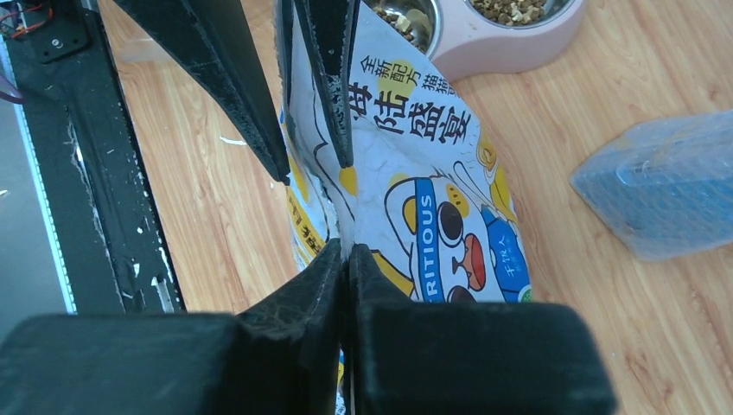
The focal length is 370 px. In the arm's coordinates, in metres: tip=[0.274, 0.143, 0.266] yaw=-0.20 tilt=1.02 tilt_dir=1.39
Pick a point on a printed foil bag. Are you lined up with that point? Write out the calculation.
Printed foil bag: at (443, 215)
Where the gripper would land, going straight down: (370, 255)
Offset right in the picture: about 0.053 m
Offset up in the picture: about 0.023 m
Picture right, in the arm's axes = (cos(yaw), sin(yaw)) = (cos(-0.20), sin(-0.20)) = (0.980, -0.199)
Picture up, in the arm's axes = (-sin(yaw), cos(yaw)) = (0.199, 0.980)
Move = offset right * picture right + offset up * picture up = 0.053 * (0.980, -0.199) + 0.023 * (0.199, 0.980) = (0.057, 0.012) m
Target = tip + move = (0.274, 0.143) + (0.057, 0.012) = (0.331, 0.155) m
Length of the move = sqrt(0.057^2 + 0.012^2) = 0.058 m
Lined up (within 0.02 m)? 0.058 >= 0.02, so no
